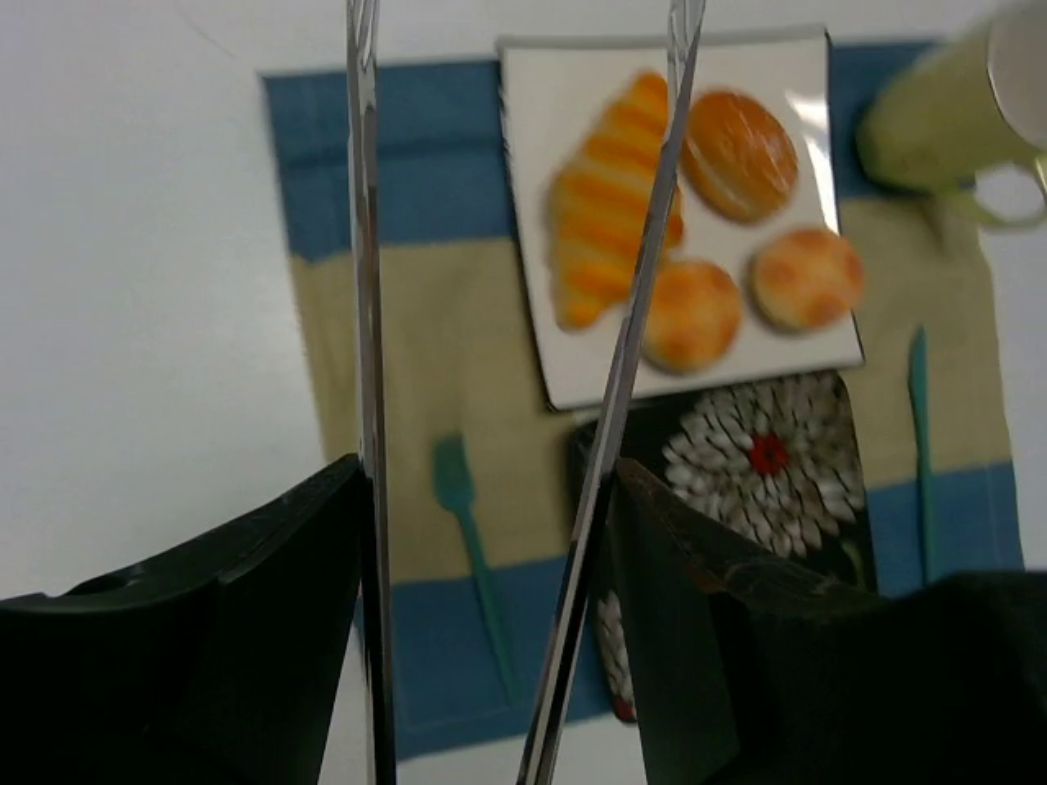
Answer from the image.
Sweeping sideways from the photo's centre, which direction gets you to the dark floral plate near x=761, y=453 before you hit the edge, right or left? right
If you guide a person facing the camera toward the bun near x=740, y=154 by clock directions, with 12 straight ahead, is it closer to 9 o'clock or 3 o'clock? 9 o'clock
